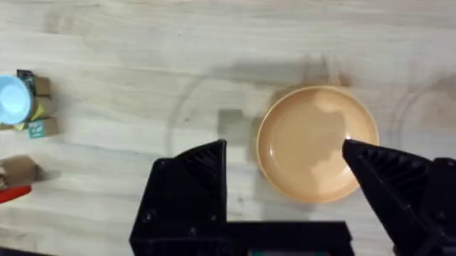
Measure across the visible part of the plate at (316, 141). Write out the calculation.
Real size ~ 18.7 cm
Edge pixels: (290, 196), (341, 88)
Size in the image = sqrt((341 - 290)**2 + (196 - 88)**2) = 119 px
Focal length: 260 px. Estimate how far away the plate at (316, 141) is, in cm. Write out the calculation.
Distance from the camera = focal length * real size / size in the image = 260 * 18.7 / 119 = 40.9 cm
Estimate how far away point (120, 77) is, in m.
0.445
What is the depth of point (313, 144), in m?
0.414
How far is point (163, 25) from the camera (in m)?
0.428
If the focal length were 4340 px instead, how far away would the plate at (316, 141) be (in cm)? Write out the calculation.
Distance from the camera = focal length * real size / size in the image = 4340 * 18.7 / 119 = 682.0 cm
